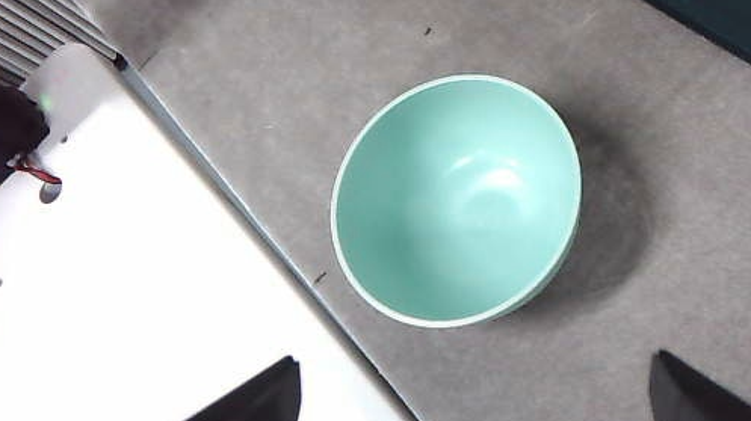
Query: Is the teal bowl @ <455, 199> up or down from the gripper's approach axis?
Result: down
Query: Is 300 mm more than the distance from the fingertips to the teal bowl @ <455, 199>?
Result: yes
